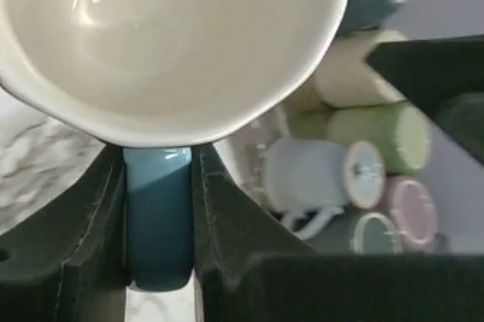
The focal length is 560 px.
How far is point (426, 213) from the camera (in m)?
0.623
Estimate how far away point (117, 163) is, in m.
0.119
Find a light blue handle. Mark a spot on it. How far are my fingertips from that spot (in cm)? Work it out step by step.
Where the fingertips would meet: at (163, 150), depth ~ 14.9 cm
Light blue handle: at (159, 187), depth ~ 10.6 cm
Forward = object depth - fingertip depth = 10.6 - 14.9 = -4.3 cm
Right of the fingertips ~ 0.1 cm
Down from the fingertips ~ 0.2 cm
Distance = sqrt(forward**2 + right**2 + down**2) = sqrt((-4.3)**2 + 0.1**2 + 0.2**2) = 4.3 cm
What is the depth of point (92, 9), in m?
0.147
